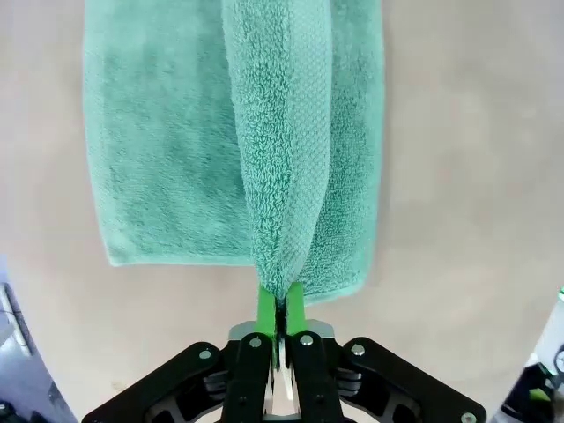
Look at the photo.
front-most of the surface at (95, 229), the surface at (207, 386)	the surface at (207, 386)
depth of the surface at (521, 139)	0.203 m
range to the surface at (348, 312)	0.248 m
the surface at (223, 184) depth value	0.205 m
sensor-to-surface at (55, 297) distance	0.237 m
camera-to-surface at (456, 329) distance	0.263 m
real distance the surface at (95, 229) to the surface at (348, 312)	0.210 m
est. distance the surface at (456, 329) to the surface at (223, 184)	0.250 m
